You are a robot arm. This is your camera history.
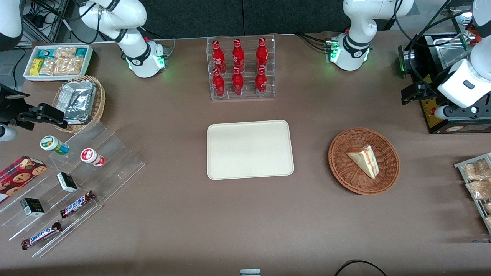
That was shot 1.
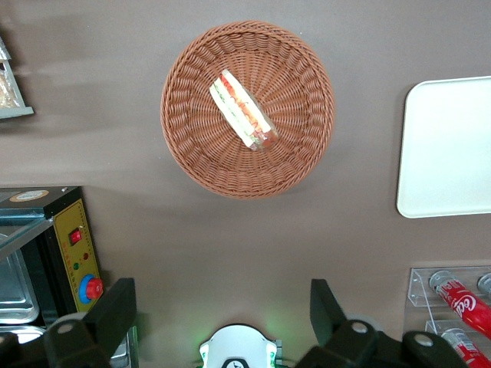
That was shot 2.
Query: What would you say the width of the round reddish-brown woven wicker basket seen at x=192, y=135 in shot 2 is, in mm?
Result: 291 millimetres
